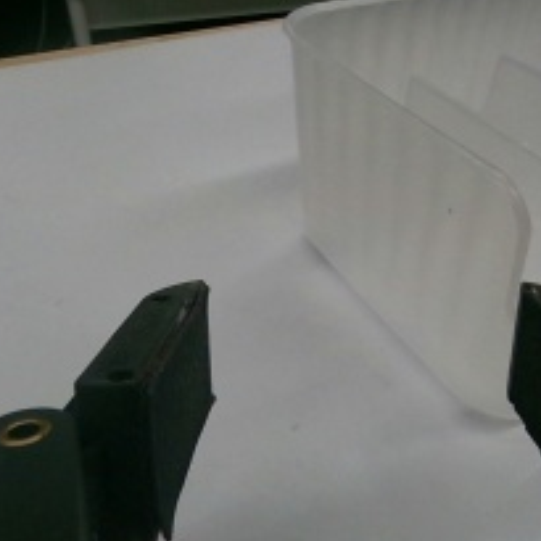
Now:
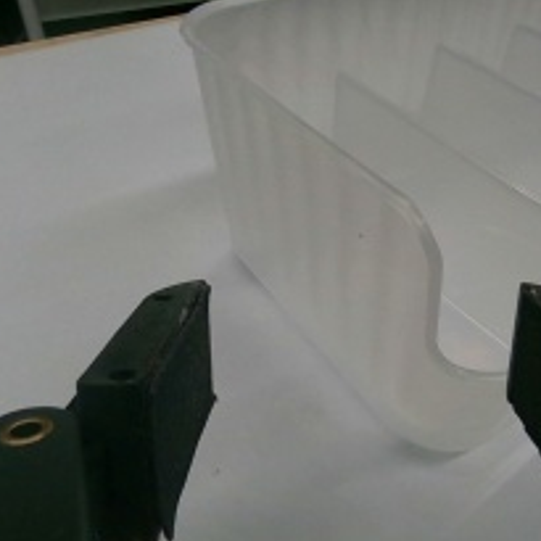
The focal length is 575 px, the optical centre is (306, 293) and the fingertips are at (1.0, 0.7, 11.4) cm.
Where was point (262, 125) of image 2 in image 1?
[358, 111]
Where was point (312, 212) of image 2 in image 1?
[400, 191]
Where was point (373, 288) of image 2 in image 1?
[455, 261]
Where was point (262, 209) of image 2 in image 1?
[344, 192]
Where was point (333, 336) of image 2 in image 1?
[403, 312]
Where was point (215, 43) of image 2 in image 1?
[312, 41]
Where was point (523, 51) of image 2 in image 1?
out of view
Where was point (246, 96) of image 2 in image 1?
[344, 85]
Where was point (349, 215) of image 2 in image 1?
[440, 191]
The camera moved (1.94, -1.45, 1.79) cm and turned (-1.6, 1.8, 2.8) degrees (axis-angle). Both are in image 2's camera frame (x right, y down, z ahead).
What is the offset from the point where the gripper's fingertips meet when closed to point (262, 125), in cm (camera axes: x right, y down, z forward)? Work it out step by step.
Match in image 1: (358, 111)
Lens distortion: small
Corrected for the turn = (358, 111) rotated by (1.6, -1.8, -2.8) degrees = (331, 92)
Disparity in x = 331 − 262 = 69 px
Pixels from centre = 331 − 306 = 25 px
Depth = (focal length × move right − pixels from centre × move ahead) / disparity = (575 × 1.94 − 25 × 1.79) / 69 = (1115.5 − 44.75) / 69 = 1070.75 / 69 = 15.5 cm
Right of the camera = (x − centre x) × depth / focal length = (262 − 306) × 15.5 / 575 = -1.2 cm
Down from the camera = (y − centre y) × depth / focal length = (125 − 293) × 15.5 / 575 = -4.5 cm
From the fingertips = (right, down, depth) − fingertips = (-1.2, -4.5, 15.5) − (1.0, 0.7, 11.4) = (-2.2, -5.2, 4.1) cm
Is that point where the fingertips would close? no
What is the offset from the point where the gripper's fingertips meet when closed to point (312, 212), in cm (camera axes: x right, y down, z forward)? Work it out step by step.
Match in image 1: (400, 191)
Lens distortion: small
Corrected for the turn = (400, 191) rotated by (1.6, -1.8, -2.8) degrees = (377, 171)
Disparity in x = 377 − 312 = 65 px
Pixels from centre = 377 − 306 = 71 px
Depth = (focal length × move right − pixels from centre × move ahead) / disparity = (575 × 1.94 − 71 × 1.79) / 65 = (1115.5 − 127.09) / 65 = 988.41 / 65 = 15.2 cm
Right of the camera = (x − centre x) × depth / focal length = (312 − 306) × 15.2 / 575 = 0.2 cm
Down from the camera = (y − centre y) × depth / focal length = (212 − 293) × 15.2 / 575 = -2.1 cm
From the fingertips = (right, down, depth) − fingertips = (0.2, -2.1, 15.2) − (1.0, 0.7, 11.4) = (-0.8, -2.8, 3.8) cm
Is that point where the fingertips would close? no
